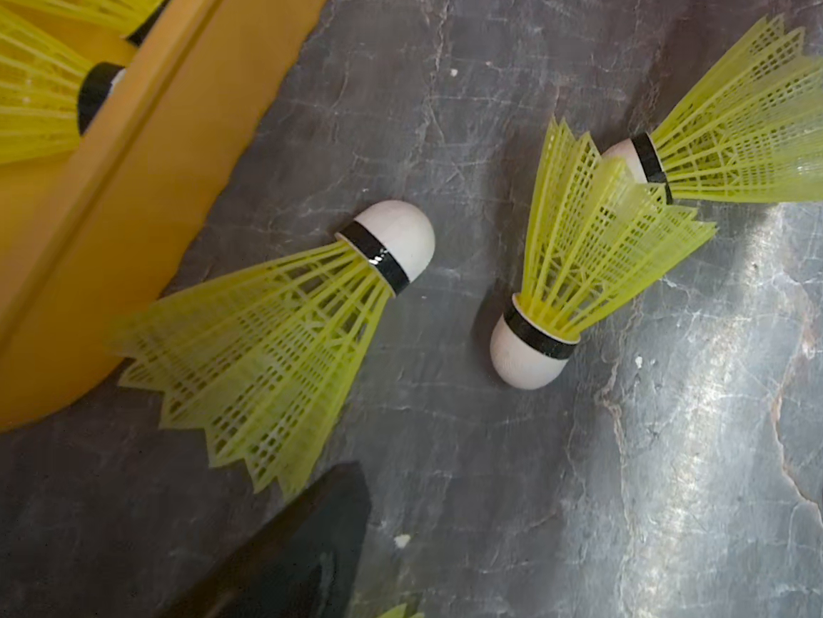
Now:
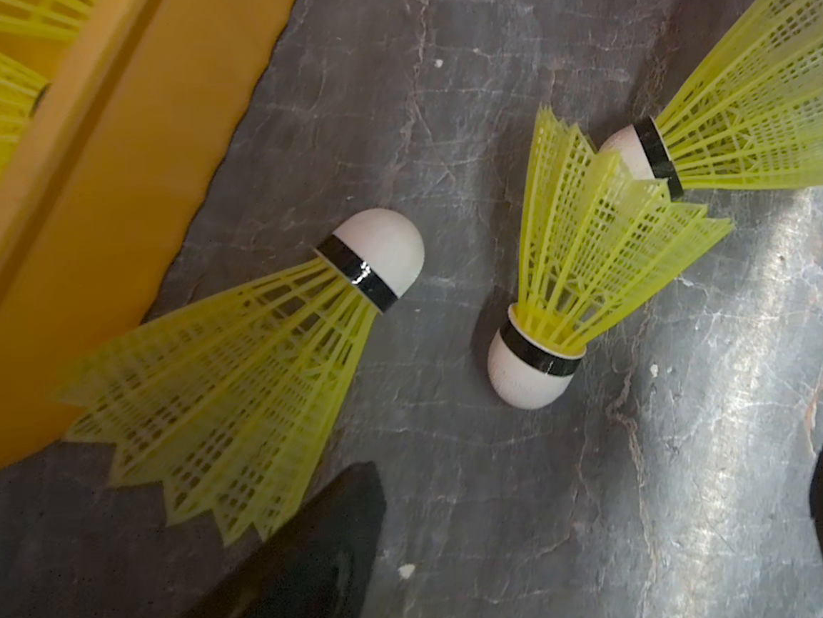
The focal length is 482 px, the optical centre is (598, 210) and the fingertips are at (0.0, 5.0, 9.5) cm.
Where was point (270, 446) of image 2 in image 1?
[296, 406]
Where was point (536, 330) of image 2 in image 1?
[538, 316]
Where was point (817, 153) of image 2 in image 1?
[789, 172]
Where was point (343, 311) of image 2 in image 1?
[362, 290]
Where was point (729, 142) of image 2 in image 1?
[715, 158]
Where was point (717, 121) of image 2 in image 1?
[704, 140]
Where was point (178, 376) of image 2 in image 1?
[218, 336]
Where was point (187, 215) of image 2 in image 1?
[211, 198]
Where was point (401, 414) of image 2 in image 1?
[404, 393]
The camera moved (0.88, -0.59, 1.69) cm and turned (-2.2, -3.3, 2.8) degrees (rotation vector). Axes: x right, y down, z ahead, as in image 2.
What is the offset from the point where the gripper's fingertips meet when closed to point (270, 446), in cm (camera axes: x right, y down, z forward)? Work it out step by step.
Same point in image 1: (296, 406)
Lens distortion: small
Without the rotation = (296, 406) rotated by (2.2, 3.3, -2.8) degrees = (346, 392)
Shift in x = 346 − 270 = 76 px
Pixels from centre = 346 − 598 = -252 px
Depth = (focal length × move right − pixels from centre × move ahead) / shift = (482 × 0.88 − (-252) × 1.69) / 76 = (424.16 − (-425.88)) / 76 = 850.04 / 76 = 11.2 cm
Right of the camera ≈ -7.6 cm
Down from the camera ≈ 5.1 cm
Offset = (right, down, depth) − fingertips = (-7.6, 5.1, 11.2) − (0.0, 5.0, 9.5) = (-7.6, 0.1, 1.7) cm
Between the fingers? no
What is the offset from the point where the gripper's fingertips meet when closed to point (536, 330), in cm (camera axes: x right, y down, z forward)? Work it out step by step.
Same point in image 1: (538, 316)
Lens distortion: small
Without the rotation = (538, 316) rotated by (2.2, 3.3, -2.8) degrees = (571, 298)
Shift in x = 571 − 536 = 35 px
Pixels from centre = 571 − 598 = -27 px
Depth = (focal length × move right − pixels from centre × move ahead) / shift = (482 × 0.88 − (-27) × 1.69) / 35 = (424.16 − (-45.63)) / 35 = 469.79 / 35 = 13.4 cm
Right of the camera ≈ -1.7 cm
Down from the camera ≈ 3.1 cm
Offset = (right, down, depth) − fingertips = (-1.7, 3.1, 13.4) − (0.0, 5.0, 9.5) = (-1.7, -1.9, 3.9) cm
Between the fingers? no
